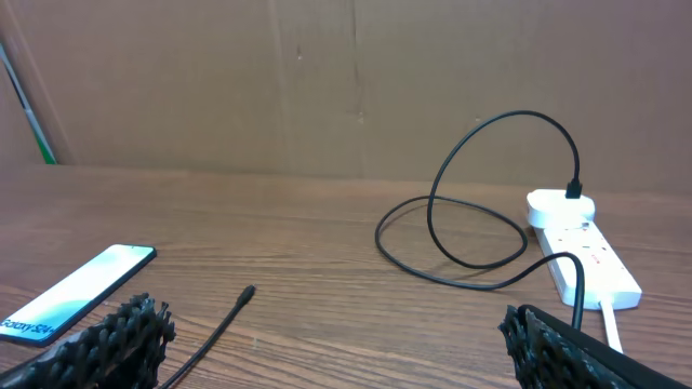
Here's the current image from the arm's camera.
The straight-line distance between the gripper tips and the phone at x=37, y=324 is 41.3 centimetres.
